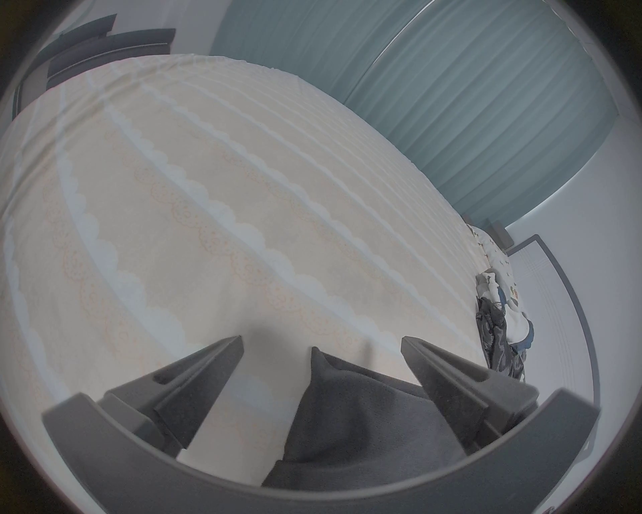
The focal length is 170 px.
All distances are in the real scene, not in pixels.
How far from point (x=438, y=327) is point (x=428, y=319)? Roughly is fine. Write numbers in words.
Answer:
twenty-eight millimetres
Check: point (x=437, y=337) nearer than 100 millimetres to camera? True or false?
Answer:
false
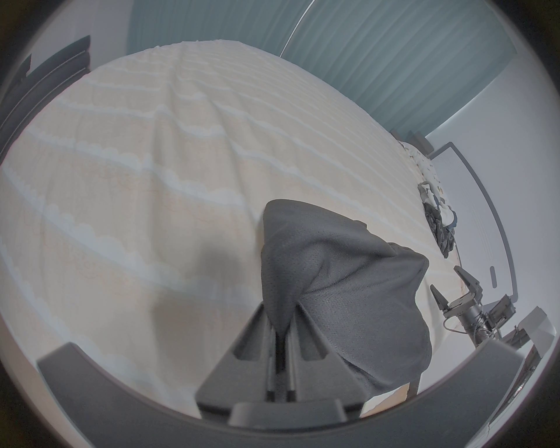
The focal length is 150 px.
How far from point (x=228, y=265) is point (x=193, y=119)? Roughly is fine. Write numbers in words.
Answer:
one hundred seventy-four millimetres
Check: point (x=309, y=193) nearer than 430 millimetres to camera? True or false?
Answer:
true
